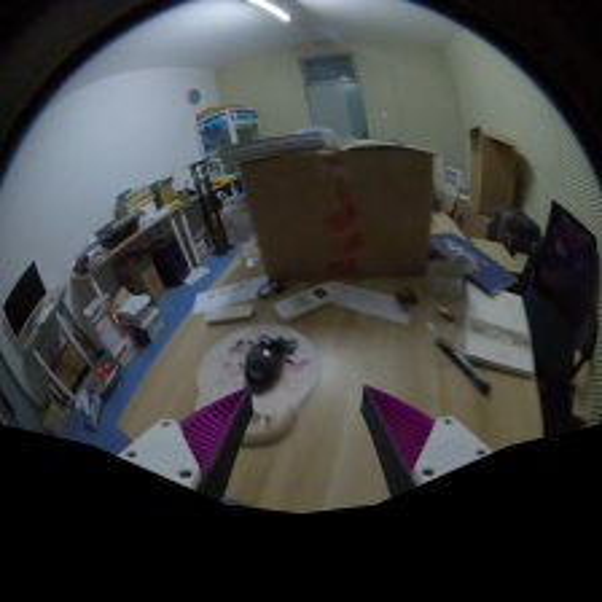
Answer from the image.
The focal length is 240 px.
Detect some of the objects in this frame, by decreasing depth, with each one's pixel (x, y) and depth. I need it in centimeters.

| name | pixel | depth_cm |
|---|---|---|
| cardboard box | [165, 194] | 209.3 |
| cardboard box | [141, 197] | 185.2 |
| cardboard box | [138, 272] | 182.6 |
| cardboard box | [468, 221] | 177.8 |
| white paper sheet | [237, 294] | 61.0 |
| white remote control | [235, 310] | 53.9 |
| white paper sheet | [350, 296] | 53.0 |
| white remote control | [305, 302] | 51.5 |
| cardboard box | [356, 213] | 47.3 |
| blue book | [487, 275] | 46.4 |
| black computer mouse | [264, 361] | 37.2 |
| black pen | [450, 350] | 34.8 |

